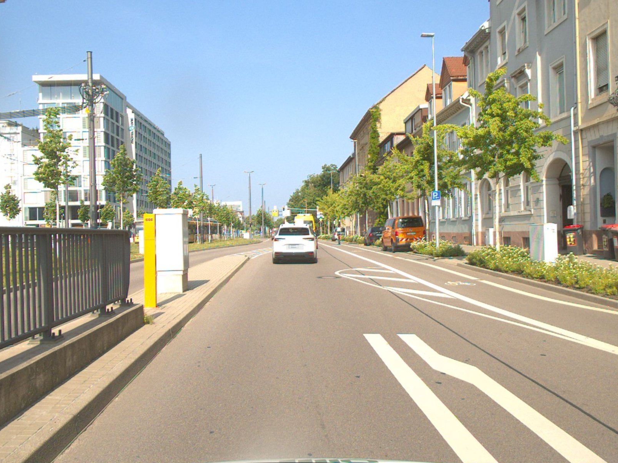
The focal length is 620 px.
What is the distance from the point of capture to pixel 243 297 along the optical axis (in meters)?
14.1

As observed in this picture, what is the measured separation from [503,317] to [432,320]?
143 centimetres

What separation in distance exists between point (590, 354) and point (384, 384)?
323 cm

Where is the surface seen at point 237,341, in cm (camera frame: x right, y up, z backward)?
(-100, -146, -870)

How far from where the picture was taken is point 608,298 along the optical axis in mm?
13069

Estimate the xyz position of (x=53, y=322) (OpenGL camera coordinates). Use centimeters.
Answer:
(-235, -80, -569)

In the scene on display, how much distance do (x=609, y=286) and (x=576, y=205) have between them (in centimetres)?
1077

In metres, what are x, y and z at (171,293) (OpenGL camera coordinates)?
(-3.01, -1.30, -13.56)

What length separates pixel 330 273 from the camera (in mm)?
21065

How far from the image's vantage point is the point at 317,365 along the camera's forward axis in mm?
7177

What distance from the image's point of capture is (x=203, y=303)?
12023 millimetres

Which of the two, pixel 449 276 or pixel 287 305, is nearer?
pixel 287 305

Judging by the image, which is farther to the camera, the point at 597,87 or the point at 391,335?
the point at 597,87

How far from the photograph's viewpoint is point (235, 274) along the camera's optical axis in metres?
19.9

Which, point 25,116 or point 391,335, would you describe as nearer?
point 391,335

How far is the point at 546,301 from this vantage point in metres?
14.0

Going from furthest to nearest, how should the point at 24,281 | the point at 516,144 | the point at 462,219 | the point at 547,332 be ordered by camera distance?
the point at 462,219, the point at 516,144, the point at 547,332, the point at 24,281

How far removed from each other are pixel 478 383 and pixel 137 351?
3766 millimetres

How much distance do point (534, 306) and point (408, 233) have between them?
23.1 meters

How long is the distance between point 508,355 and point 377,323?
2714 millimetres

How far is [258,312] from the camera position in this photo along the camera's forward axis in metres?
11.6

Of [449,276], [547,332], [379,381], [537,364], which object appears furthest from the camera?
[449,276]

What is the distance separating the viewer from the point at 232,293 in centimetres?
1488
